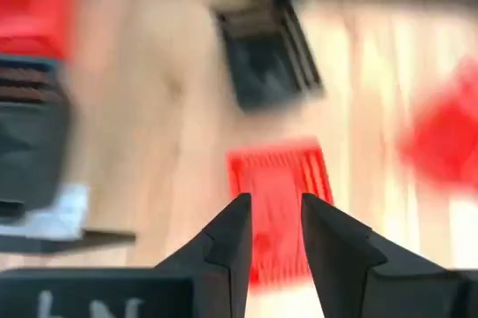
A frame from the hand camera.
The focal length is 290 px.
Is the red basket at (275, 208) sitting left or right of the fingertips?
right
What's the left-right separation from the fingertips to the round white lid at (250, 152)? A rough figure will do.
I don't see any round white lid in this image.
